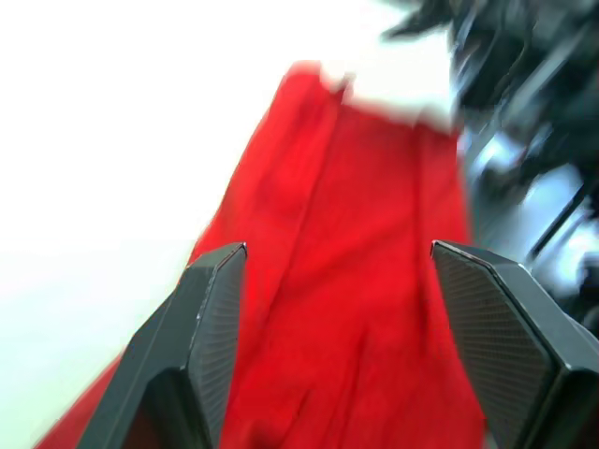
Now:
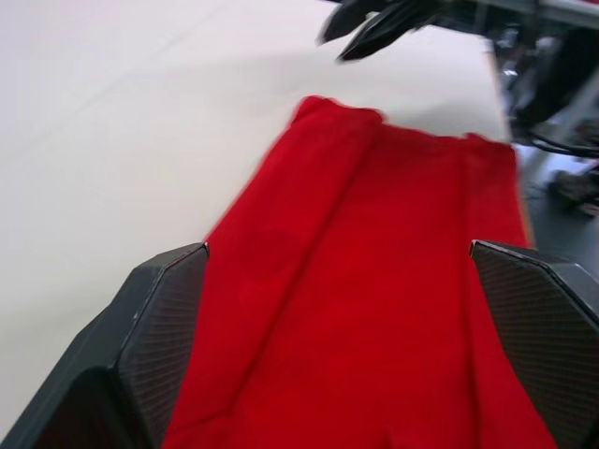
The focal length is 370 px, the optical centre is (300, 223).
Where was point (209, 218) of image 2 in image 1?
[231, 167]
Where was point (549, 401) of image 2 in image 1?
on the gripper
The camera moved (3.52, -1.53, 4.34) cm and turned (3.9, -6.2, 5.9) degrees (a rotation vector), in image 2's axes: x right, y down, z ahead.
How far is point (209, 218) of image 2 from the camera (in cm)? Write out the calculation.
Same point in image 1: (231, 167)
Lens distortion: small
With the camera's turn undone = (231, 167) rotated by (-3.9, 6.2, -5.9) degrees = (268, 198)
Disparity in x = 268 - 209 = 59 px
Pixels from centre = 268 - 300 = -32 px
Depth = (focal length × move right - pixels from centre × move ahead) / disparity = (370 × 3.52 - (-32) × 4.34) / 59 = (1302.4 - (-138.88)) / 59 = 1441.28 / 59 = 24.4 cm
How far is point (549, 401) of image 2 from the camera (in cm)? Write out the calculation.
Same point in image 1: it moves with the camera, so can't triangulate
Estimated depth ≈ 6.8 cm
